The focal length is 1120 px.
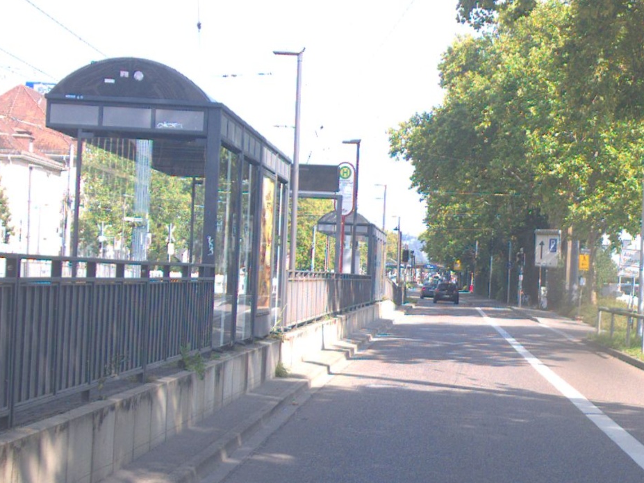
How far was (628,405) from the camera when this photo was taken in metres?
13.1

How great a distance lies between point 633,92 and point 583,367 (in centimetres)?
1203

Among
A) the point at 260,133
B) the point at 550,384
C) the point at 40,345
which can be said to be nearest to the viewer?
the point at 40,345

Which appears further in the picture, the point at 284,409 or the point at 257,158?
the point at 257,158

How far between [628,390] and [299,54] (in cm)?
836

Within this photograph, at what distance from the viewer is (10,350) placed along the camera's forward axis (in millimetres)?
6337

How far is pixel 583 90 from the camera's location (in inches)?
1050

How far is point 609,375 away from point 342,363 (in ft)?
15.2

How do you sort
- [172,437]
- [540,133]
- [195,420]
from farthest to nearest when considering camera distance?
[540,133] → [195,420] → [172,437]

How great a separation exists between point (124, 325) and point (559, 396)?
716 cm

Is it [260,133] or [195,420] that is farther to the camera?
[260,133]

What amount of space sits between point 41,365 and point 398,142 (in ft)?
195

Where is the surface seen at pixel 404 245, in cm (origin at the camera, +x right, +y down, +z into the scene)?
(513, 23, 6954)

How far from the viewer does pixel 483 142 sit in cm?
6038

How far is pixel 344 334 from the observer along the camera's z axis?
25.8m

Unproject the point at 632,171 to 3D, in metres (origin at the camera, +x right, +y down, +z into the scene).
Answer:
(13.75, -3.01, 48.76)

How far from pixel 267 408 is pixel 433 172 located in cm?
5290

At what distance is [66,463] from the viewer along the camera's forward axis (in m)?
6.92

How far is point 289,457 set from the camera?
9.24m

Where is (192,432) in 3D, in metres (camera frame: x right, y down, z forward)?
(-1.11, 1.57, 9.80)

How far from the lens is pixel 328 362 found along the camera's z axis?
18.1m

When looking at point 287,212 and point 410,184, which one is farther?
point 410,184

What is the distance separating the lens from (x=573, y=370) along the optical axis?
59.3 feet
